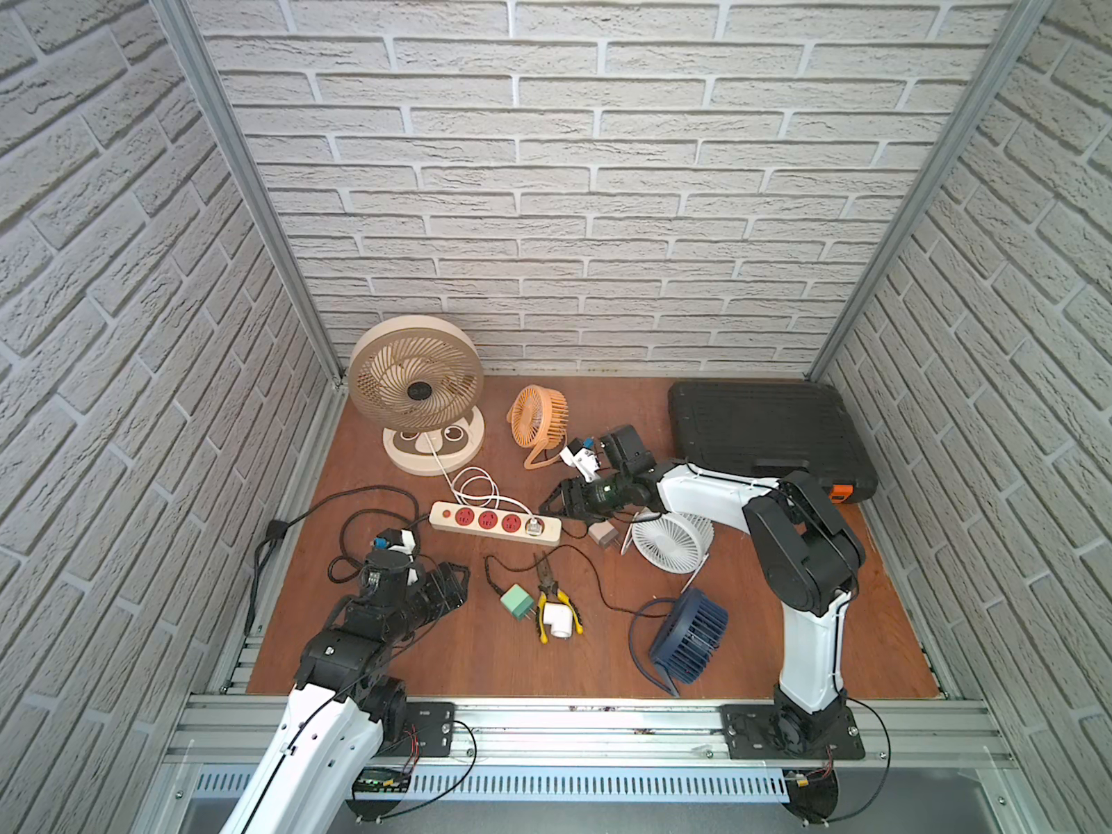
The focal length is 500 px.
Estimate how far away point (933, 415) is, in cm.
88.1
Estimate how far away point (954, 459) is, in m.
0.838
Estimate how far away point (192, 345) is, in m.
0.763
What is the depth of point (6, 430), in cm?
50.1
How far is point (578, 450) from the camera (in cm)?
89.9
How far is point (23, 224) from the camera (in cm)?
51.4
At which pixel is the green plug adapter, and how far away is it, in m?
(516, 600), 0.859 m
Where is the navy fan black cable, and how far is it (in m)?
(661, 598), 0.886 m
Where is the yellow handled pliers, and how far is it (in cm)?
(548, 589), 88.6 cm
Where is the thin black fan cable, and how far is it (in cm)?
(500, 591), 87.8 cm
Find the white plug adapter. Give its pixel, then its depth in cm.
(559, 616), 84.2 cm
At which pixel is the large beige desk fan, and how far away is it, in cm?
(419, 379), 87.3 cm
